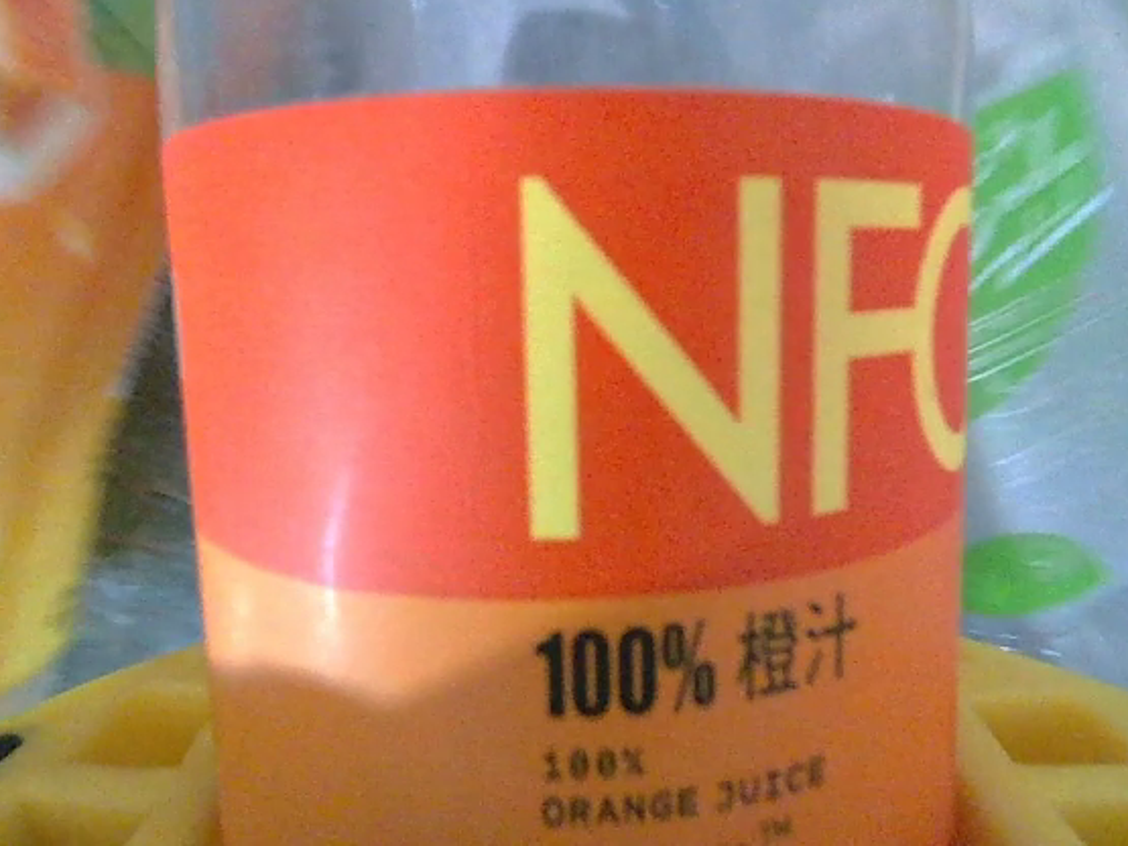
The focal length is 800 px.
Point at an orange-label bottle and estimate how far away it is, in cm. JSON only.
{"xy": [574, 383], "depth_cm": 4.7}
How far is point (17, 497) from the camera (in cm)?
10.8
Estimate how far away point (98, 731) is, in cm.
6.3
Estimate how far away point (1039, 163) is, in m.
0.109
